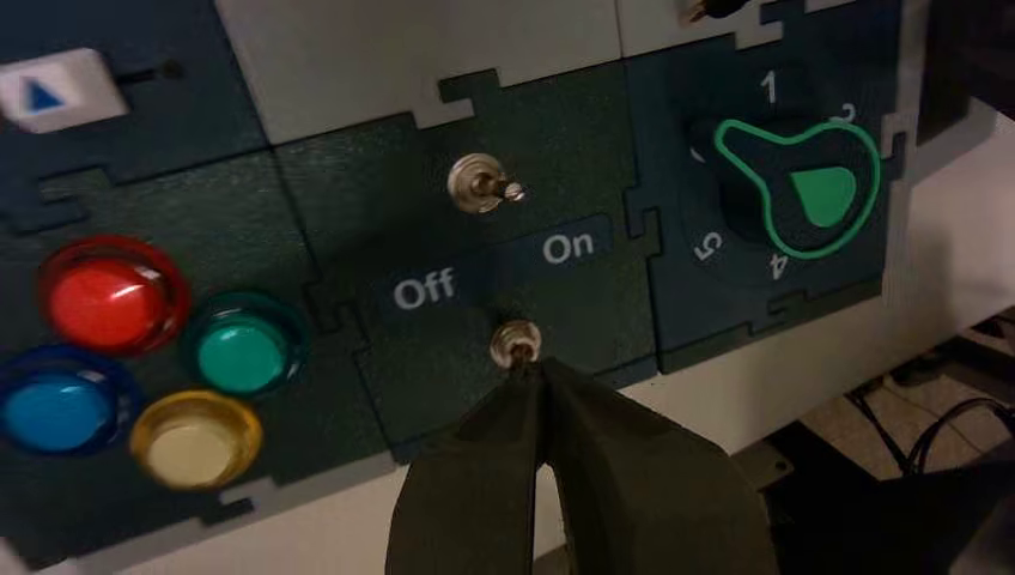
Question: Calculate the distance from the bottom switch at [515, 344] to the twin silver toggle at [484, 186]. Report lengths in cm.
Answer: 5.2 centimeters

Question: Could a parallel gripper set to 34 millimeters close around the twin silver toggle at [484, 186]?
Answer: yep

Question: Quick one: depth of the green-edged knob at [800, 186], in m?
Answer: 0.153 meters

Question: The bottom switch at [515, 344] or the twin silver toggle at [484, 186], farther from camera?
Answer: the bottom switch

